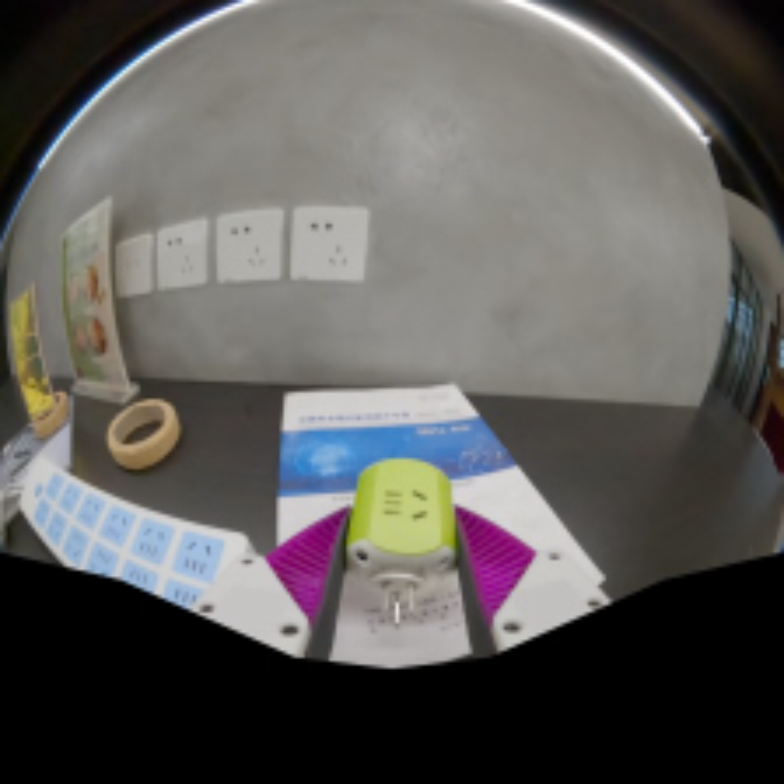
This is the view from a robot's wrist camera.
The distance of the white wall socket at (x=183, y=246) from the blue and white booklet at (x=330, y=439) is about 31.5cm.
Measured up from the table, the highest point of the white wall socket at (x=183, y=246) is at 22.1cm.
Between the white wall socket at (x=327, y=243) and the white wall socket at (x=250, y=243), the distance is 9.6cm.
